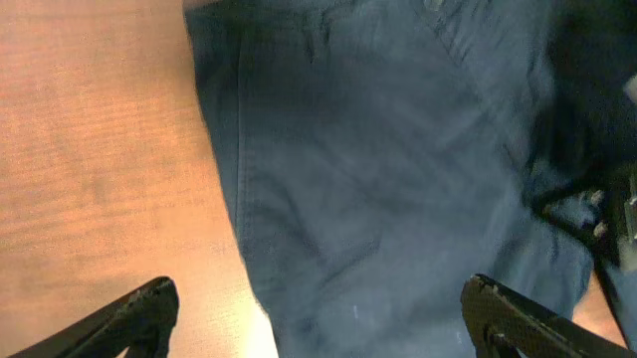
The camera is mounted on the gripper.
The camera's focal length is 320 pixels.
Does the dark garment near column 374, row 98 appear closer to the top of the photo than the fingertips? yes
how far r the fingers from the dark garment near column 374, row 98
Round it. 21cm
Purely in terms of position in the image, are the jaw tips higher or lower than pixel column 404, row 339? higher
